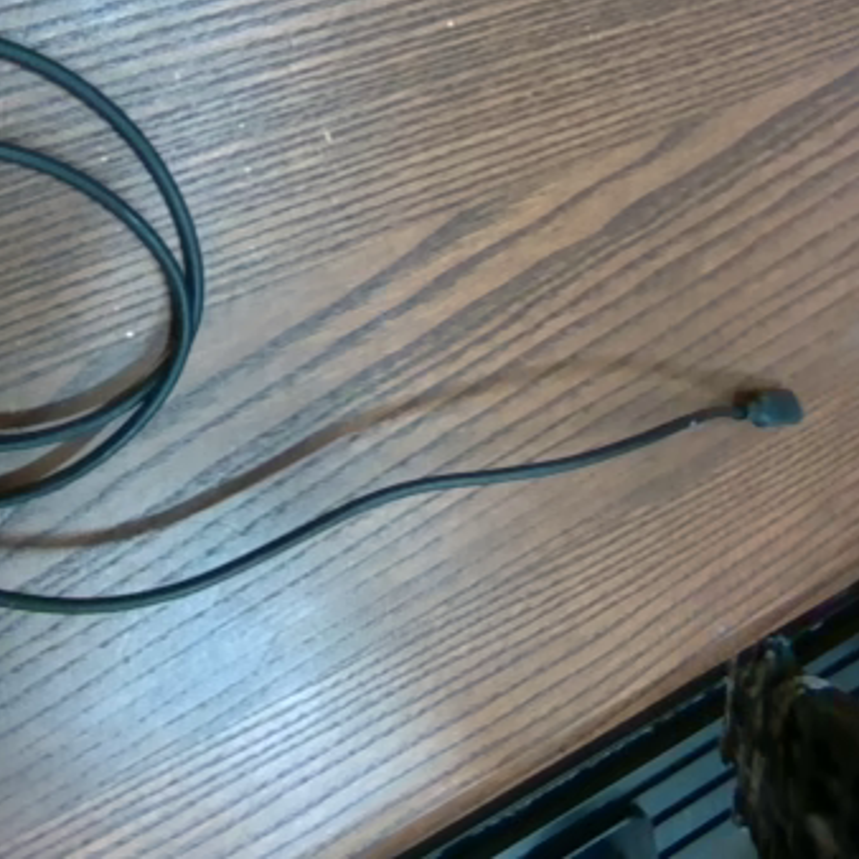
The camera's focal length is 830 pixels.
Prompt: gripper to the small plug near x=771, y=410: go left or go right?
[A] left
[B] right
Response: B

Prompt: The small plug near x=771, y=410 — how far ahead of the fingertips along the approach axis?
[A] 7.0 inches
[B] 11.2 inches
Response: A

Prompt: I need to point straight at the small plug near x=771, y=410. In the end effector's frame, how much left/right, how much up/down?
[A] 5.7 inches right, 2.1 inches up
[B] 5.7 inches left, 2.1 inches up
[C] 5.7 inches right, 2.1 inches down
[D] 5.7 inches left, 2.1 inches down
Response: C

